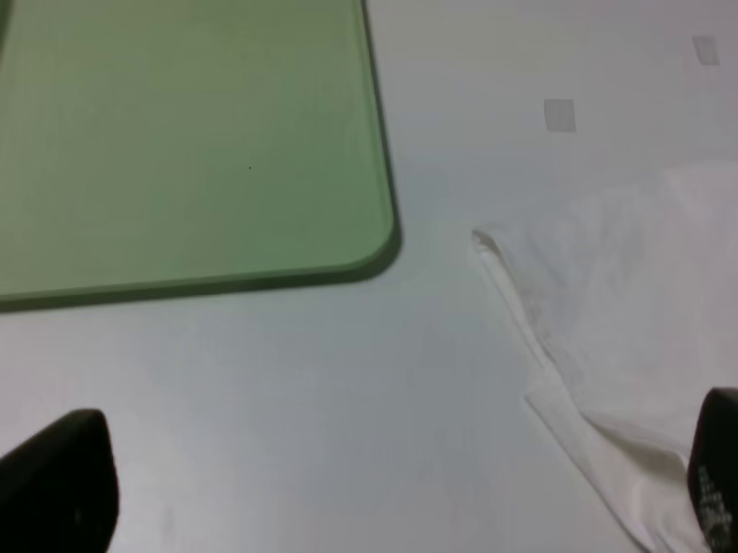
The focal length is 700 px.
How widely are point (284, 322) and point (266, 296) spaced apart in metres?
0.022

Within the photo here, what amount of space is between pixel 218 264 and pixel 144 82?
168mm

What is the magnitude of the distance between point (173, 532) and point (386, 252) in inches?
13.17

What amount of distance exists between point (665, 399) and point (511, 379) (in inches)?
3.17

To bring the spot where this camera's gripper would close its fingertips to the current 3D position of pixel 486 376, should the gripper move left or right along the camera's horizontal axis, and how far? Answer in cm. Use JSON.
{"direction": "right", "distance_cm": 5.9}

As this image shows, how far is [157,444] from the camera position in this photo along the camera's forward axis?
0.347ft

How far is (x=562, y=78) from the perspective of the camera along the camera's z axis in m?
0.505

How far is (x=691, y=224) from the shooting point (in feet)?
1.395

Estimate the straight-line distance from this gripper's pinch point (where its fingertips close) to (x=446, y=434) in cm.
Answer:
25.8

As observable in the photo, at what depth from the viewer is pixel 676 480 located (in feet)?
0.334

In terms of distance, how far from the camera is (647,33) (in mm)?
530

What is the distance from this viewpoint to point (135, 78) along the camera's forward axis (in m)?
0.507

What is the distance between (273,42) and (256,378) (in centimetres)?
27.1

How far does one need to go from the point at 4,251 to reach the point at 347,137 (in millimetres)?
231

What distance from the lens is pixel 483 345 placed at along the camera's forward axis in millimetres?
404

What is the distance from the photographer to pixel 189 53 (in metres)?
0.521

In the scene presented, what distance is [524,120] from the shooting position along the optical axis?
19.20 inches

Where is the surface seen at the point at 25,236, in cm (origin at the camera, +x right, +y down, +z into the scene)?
(-21.7, -2.7, 43.8)

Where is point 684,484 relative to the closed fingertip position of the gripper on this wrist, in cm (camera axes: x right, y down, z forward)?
(4.0, -0.1, -2.4)

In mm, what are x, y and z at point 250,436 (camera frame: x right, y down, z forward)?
(-67, 84, 376)

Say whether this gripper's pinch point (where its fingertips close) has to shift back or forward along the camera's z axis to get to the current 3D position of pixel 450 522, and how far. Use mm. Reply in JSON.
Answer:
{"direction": "forward", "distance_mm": 222}

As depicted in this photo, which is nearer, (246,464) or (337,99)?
(246,464)

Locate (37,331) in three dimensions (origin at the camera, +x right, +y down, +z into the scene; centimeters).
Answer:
(-19.8, 3.0, 41.4)
